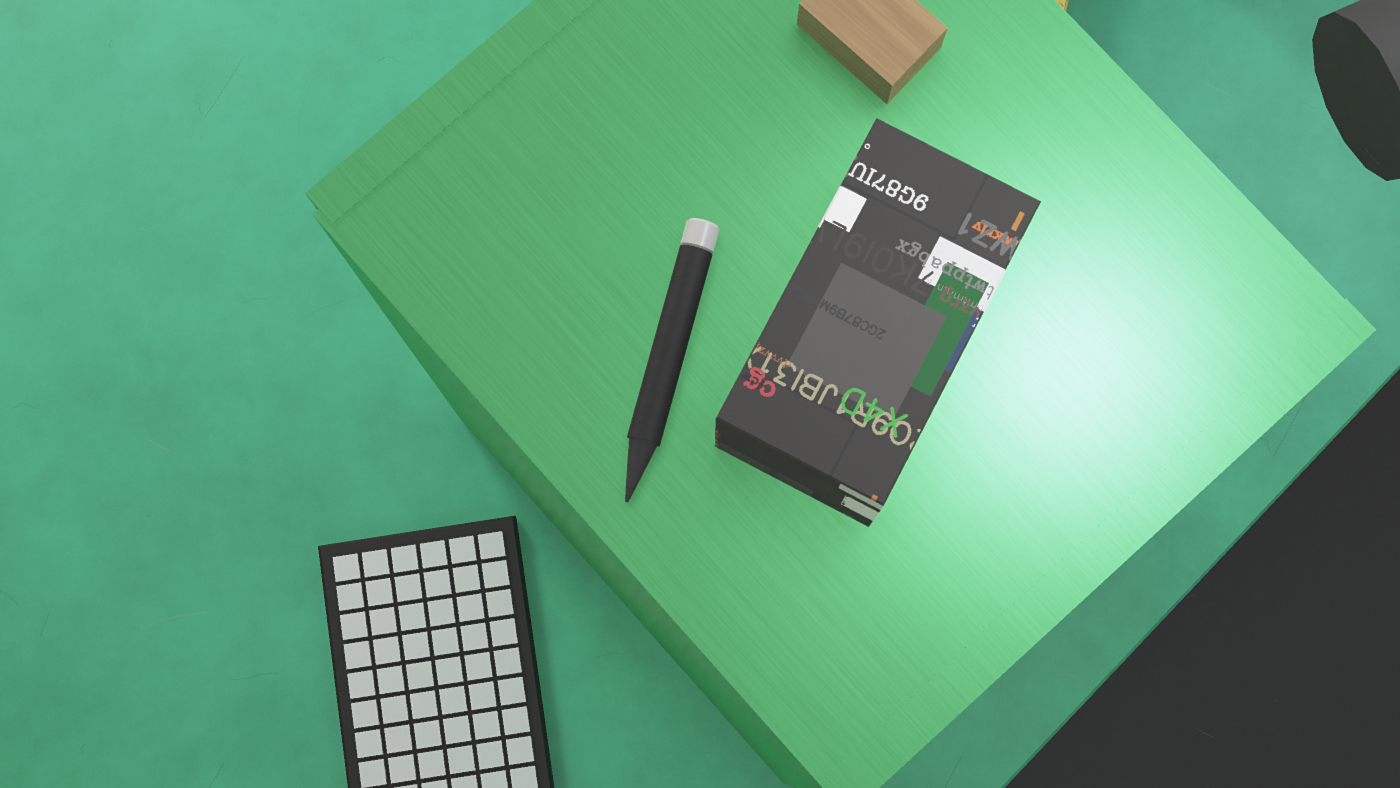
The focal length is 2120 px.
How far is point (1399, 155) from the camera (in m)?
1.04
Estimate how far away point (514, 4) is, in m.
1.46
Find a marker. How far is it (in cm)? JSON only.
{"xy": [669, 347], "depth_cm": 85.2}
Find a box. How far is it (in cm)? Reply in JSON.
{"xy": [873, 322], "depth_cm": 79.3}
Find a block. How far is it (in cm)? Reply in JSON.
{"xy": [875, 38], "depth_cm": 86.2}
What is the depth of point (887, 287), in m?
0.80
